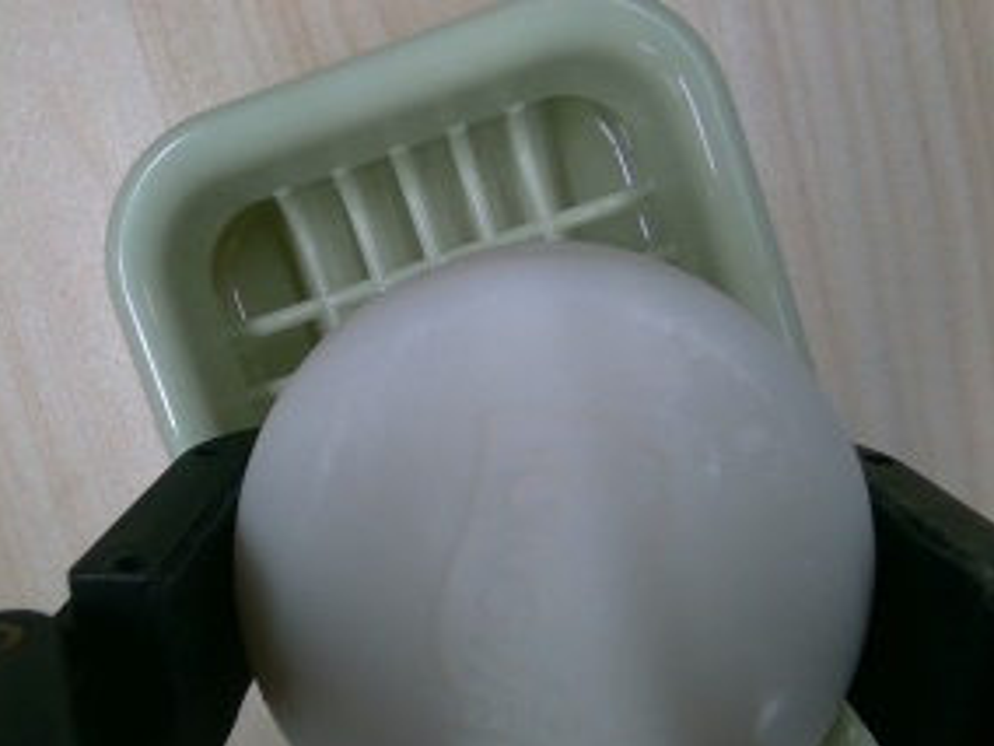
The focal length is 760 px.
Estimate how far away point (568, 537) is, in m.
0.07
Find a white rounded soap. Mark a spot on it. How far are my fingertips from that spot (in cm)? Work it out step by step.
Where the fingertips would meet: pixel (513, 478), depth: about 11.2 cm
White rounded soap: pixel (554, 523), depth: about 6.5 cm
Ahead = object depth - fingertip depth = 6.5 - 11.2 = -4.7 cm
Right of the fingertips: about 0.0 cm
Down from the fingertips: about 0.0 cm
Straight-line distance = sqrt(ahead^2 + right^2 + down^2) = sqrt((-4.7)^2 + 0.0^2 + 0.0^2) = 4.7 cm
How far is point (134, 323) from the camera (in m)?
0.10
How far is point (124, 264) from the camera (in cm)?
9.5
